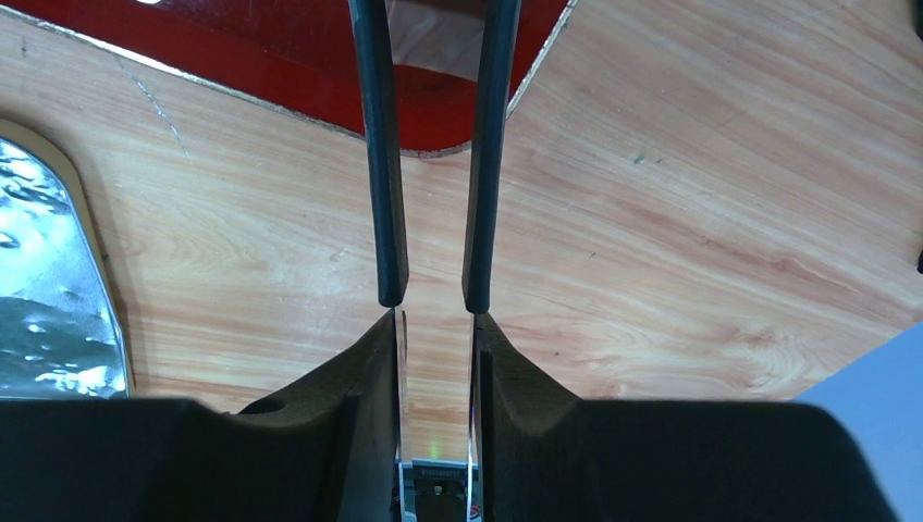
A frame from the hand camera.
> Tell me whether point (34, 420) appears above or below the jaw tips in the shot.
below
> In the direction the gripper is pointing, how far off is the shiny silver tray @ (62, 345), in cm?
3.3
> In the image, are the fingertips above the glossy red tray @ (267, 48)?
no
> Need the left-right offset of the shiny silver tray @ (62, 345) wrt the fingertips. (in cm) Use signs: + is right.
-18.8
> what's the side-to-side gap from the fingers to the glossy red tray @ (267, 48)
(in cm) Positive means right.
-5.4
